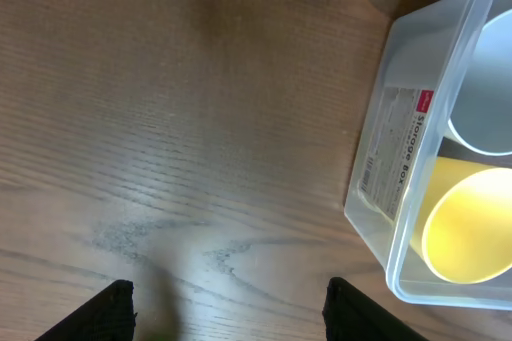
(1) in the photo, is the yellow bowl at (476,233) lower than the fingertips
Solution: no
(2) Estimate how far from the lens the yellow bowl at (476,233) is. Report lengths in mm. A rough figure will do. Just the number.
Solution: 219
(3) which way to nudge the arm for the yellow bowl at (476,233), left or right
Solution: right
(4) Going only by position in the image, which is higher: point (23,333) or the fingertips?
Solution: the fingertips
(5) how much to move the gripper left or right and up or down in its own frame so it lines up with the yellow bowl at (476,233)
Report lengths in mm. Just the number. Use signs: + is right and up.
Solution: 174, -57
